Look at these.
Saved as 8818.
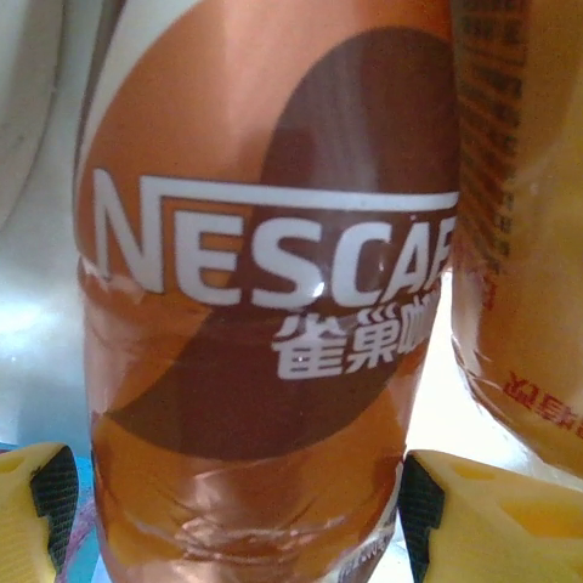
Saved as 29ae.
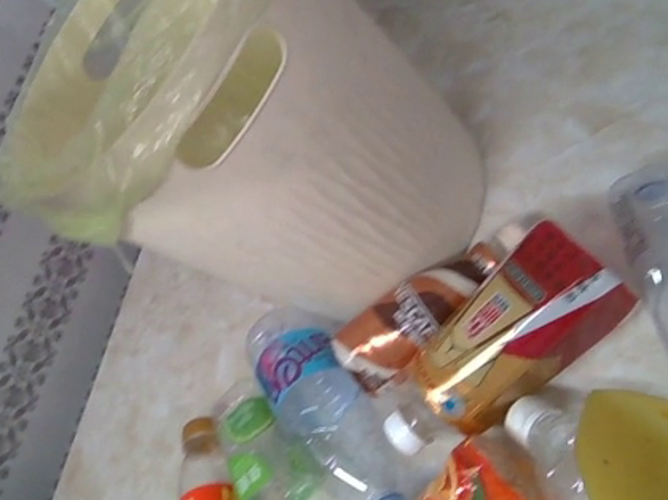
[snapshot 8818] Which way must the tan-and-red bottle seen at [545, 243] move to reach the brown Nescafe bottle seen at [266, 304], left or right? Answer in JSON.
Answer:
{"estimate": "left"}
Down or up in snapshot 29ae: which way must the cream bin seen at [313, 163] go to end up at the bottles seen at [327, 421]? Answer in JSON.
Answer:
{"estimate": "down"}
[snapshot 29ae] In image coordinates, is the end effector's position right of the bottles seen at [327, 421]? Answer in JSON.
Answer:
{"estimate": false}
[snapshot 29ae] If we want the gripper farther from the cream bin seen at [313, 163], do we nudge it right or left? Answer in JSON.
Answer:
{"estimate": "left"}
